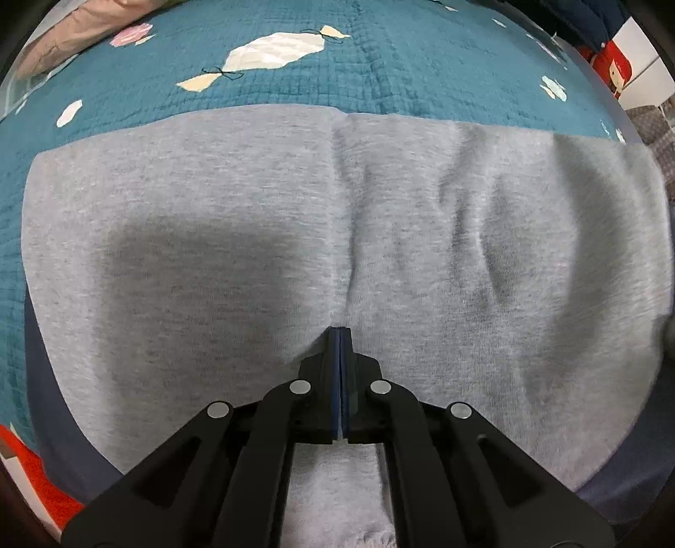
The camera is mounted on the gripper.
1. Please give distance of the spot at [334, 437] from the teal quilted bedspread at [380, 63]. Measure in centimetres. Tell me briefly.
The 3D distance between the spot at [334, 437] and the teal quilted bedspread at [380, 63] comes to 26.8cm.
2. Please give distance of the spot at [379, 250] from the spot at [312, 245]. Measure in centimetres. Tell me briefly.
The 3D distance between the spot at [379, 250] and the spot at [312, 245] comes to 3.2cm.
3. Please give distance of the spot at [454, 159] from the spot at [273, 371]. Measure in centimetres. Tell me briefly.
The 3D distance between the spot at [454, 159] and the spot at [273, 371] comes to 16.2cm.
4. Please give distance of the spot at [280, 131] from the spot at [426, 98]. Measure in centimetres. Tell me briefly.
The 3D distance between the spot at [280, 131] and the spot at [426, 98] comes to 13.3cm.
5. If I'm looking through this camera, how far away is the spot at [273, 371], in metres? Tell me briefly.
The spot at [273, 371] appears at a camera distance of 0.107m.
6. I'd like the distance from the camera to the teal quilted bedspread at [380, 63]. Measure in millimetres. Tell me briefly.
In this image, the depth of the teal quilted bedspread at [380, 63] is roughly 178mm.
